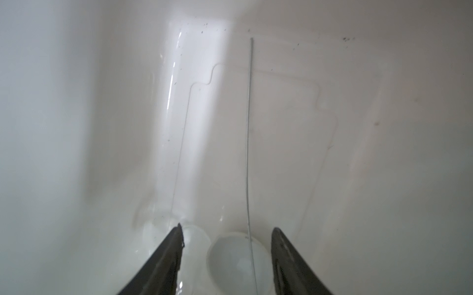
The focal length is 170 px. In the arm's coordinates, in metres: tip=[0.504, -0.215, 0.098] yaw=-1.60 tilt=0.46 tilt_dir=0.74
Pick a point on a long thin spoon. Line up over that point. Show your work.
Long thin spoon: pixel (247, 128)
Spot straight below the gripper: (250, 187)
Offset right in the image ≈ -0.004 m
Offset up in the image ≈ 0.054 m
Image right, in the arm's axes = (cos(yaw), sin(yaw)) = (cos(-1.60), sin(-1.60)) = (-0.029, -1.000)
Image up, in the arm's axes = (-sin(yaw), cos(yaw)) = (1.000, -0.029)
Move = offset right × image right + offset up × image up = -0.004 × (-0.029, -1.000) + 0.054 × (1.000, -0.029) = (0.054, 0.002) m
Goal = tip + move = (0.504, -0.215) + (0.054, 0.002) = (0.558, -0.213) m
Distance to move = √(0.054² + 0.002²) = 0.054 m
Already lined up (within 0.02 m)? 0.054 ≥ 0.02, so no
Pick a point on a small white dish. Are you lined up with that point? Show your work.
Small white dish: pixel (235, 257)
Spot straight below the gripper: (250, 187)
Offset right in the image ≈ -0.009 m
Offset up in the image ≈ -0.062 m
Image right, in the arm's axes = (cos(yaw), sin(yaw)) = (cos(-1.60), sin(-1.60)) = (-0.029, -1.000)
Image up, in the arm's axes = (-sin(yaw), cos(yaw)) = (1.000, -0.029)
Move = offset right × image right + offset up × image up = -0.009 × (-0.029, -1.000) + (-0.062) × (1.000, -0.029) = (-0.062, 0.011) m
Goal = tip + move = (0.504, -0.215) + (-0.062, 0.011) = (0.442, -0.204) m
Distance to move = √((-0.062)² + 0.011²) = 0.063 m
Lined up (within 0.02 m)? 0.063 ≥ 0.02, so no
